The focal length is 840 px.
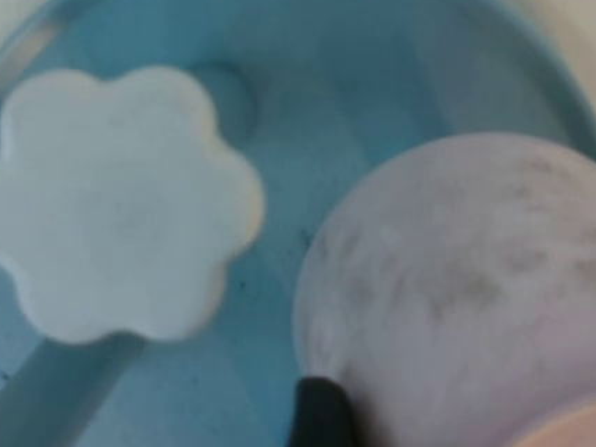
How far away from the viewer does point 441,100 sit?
23.3 centimetres

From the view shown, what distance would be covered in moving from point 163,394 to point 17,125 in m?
0.174

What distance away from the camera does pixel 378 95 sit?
0.234m

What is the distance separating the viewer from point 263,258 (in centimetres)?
24.4

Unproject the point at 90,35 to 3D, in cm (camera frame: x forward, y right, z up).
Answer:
(23.1, -5.7, 5.2)

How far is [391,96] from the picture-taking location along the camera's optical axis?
0.768 ft

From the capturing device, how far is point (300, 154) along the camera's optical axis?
0.238 m

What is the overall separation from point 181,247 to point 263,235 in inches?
5.94

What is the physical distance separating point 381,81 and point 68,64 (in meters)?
0.087

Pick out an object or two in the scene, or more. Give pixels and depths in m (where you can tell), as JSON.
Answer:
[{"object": "white flower cap", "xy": [114, 203], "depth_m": 0.091}, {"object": "cup", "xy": [468, 286]}]

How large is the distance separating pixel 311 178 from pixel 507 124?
2.16 inches

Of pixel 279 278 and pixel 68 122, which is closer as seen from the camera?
pixel 68 122

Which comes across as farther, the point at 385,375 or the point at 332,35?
the point at 332,35

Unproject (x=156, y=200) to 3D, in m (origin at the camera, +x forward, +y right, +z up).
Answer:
(0.091, -0.015, 0.003)

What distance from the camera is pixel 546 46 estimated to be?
22.9 centimetres

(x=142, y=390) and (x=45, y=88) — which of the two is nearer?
(x=45, y=88)

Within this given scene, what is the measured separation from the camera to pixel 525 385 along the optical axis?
9.8cm

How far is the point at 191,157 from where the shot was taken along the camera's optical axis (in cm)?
9.0
